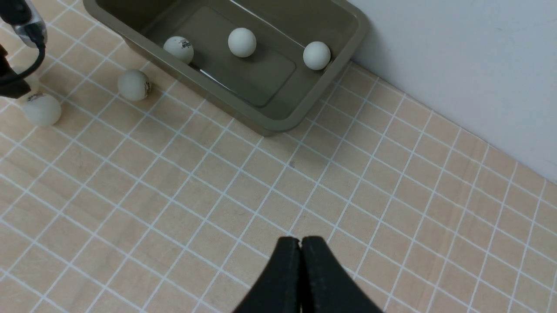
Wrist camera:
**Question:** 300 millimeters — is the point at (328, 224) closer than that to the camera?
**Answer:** No.

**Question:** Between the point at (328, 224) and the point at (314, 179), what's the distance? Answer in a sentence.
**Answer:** The estimated distance from the point at (314, 179) to the point at (328, 224) is 62 millimeters.

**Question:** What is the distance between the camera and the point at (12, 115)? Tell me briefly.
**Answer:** The depth at the point at (12, 115) is 491 millimeters.

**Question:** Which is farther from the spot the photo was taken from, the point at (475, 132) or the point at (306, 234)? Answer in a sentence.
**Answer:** Of the point at (475, 132) and the point at (306, 234), the camera is farther from the point at (475, 132).

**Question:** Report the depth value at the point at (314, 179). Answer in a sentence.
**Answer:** In this image, the depth of the point at (314, 179) is roughly 525 millimeters.

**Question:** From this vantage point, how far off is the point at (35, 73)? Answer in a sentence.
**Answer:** Along the camera's viewing axis, the point at (35, 73) is 517 millimeters out.

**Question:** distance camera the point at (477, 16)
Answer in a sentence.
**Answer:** Looking through the camera, the point at (477, 16) is about 452 millimeters away.

